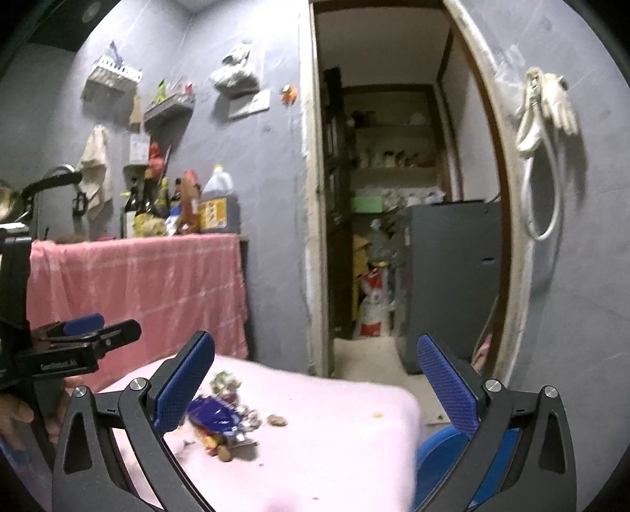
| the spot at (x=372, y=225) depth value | 167 centimetres. |
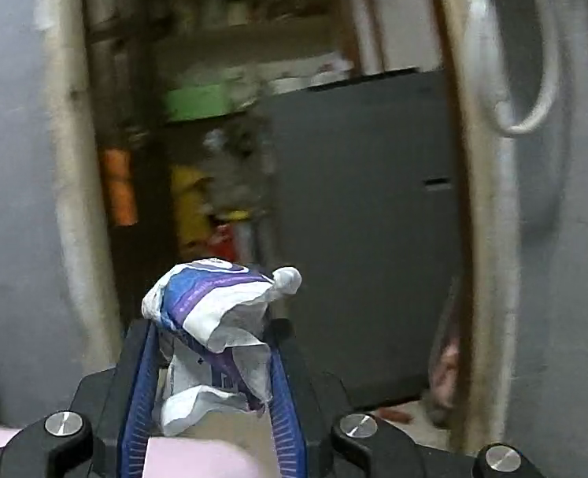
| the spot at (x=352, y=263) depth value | 117 centimetres. |
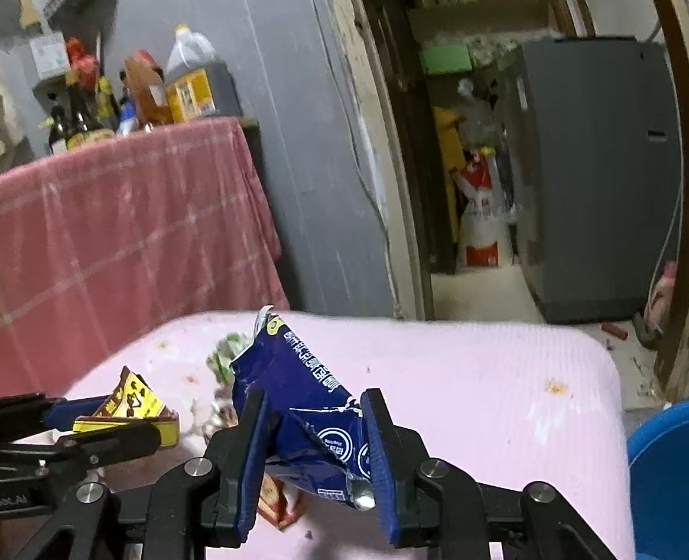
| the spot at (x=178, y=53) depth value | 58 centimetres. |
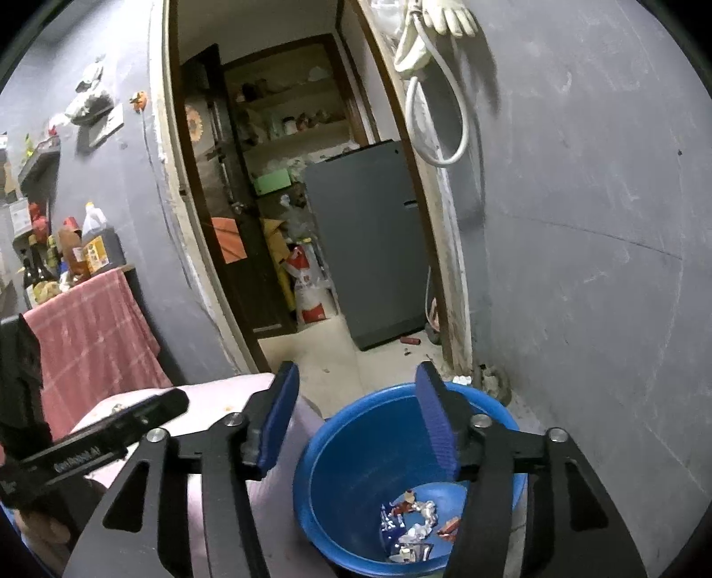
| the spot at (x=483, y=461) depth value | 6 centimetres. |
